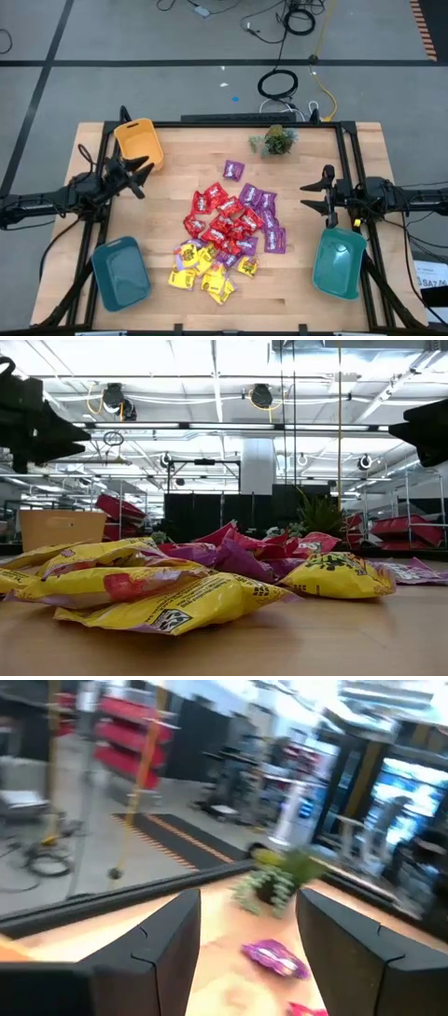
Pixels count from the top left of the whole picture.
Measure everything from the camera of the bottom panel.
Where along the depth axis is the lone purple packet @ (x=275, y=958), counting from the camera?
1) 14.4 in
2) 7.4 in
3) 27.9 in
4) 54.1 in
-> 1
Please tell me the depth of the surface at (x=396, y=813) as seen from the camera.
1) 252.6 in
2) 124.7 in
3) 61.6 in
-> 2
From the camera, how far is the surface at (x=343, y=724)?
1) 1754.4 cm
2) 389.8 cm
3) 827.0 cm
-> 2
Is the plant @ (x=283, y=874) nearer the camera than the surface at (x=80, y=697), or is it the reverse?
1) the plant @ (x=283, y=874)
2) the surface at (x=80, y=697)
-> 1
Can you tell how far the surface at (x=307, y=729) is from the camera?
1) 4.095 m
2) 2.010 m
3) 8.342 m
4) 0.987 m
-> 1
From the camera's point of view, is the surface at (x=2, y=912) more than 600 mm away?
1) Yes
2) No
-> 1
